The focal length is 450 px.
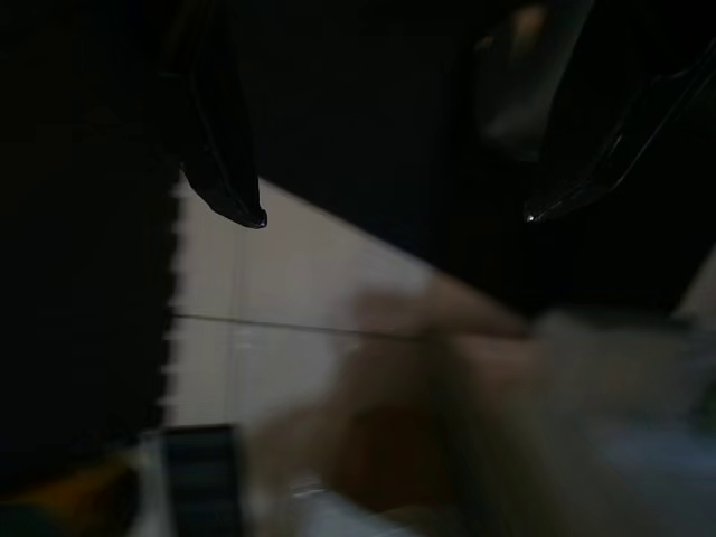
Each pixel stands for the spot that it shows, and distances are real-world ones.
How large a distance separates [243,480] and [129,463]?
0.641 feet

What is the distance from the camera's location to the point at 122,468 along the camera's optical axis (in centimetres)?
72.5

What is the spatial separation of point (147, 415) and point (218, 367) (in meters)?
0.14

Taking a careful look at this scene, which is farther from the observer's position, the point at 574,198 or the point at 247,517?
the point at 247,517

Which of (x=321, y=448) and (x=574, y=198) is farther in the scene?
(x=321, y=448)

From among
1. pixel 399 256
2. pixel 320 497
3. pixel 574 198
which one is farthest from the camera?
pixel 399 256

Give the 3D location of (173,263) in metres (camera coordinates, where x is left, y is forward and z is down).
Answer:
(0.283, 0.674, -0.023)

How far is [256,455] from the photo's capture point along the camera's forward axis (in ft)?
2.41

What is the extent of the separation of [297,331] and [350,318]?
87mm

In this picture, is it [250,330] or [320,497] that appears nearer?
[320,497]

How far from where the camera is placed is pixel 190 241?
671 mm

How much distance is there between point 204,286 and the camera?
680 mm

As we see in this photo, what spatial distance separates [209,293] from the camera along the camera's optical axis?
2.234ft

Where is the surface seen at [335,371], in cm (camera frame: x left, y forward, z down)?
(3.7, 71.0, 15.0)

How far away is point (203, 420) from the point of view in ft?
2.38

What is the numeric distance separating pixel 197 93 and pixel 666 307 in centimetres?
78.9

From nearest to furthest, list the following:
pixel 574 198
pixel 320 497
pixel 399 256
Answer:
pixel 574 198 < pixel 320 497 < pixel 399 256

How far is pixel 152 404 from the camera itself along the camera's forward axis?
70.4cm

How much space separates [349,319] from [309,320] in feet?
0.20

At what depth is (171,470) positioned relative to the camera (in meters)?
0.73

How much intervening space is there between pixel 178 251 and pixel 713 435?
65.6cm

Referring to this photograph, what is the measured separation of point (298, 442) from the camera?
733 mm

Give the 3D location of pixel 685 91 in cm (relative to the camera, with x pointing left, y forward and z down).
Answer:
(-5.0, 6.6, -2.9)
